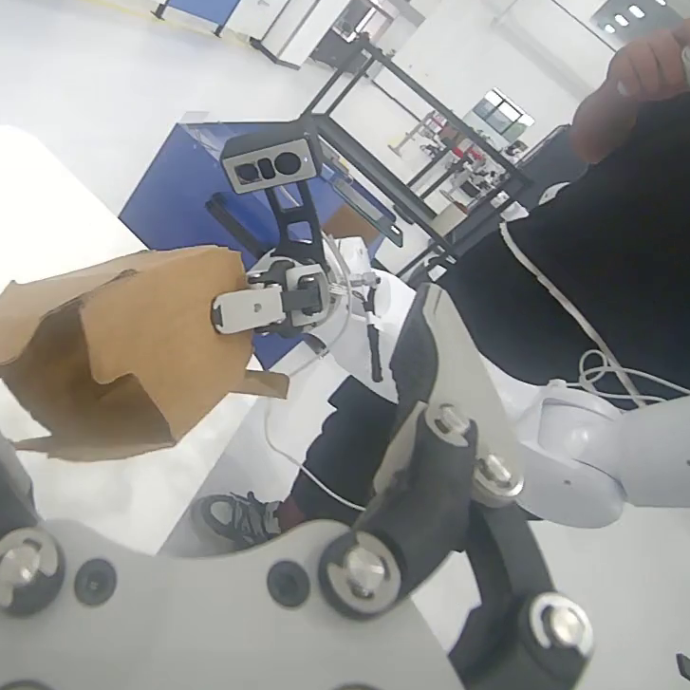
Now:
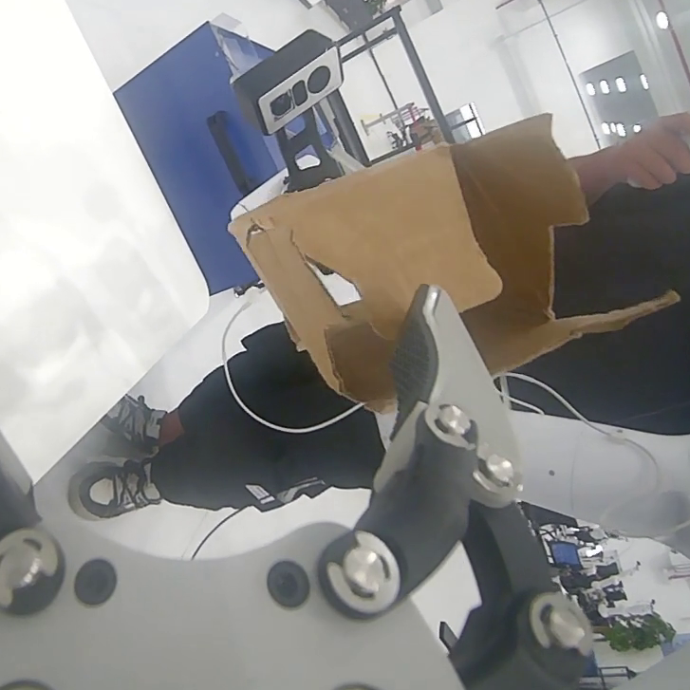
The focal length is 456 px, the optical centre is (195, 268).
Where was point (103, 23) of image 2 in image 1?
[115, 154]
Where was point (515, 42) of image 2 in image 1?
[511, 17]
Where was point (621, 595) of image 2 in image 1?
out of view
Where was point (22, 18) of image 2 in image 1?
[17, 182]
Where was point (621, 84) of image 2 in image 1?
[636, 11]
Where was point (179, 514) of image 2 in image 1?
hidden
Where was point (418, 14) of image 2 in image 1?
[403, 33]
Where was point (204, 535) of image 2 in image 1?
hidden
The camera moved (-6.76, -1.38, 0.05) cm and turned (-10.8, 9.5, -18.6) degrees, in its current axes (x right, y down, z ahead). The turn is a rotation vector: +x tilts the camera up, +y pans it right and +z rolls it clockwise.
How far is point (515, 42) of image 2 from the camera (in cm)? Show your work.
In image 1: (511, 17)
Lens distortion: too large to triangulate
Depth by eye ≈ 585.9 cm
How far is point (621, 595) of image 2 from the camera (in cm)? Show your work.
In image 1: out of view, so can't triangulate
Depth by eye ≈ 442.1 cm
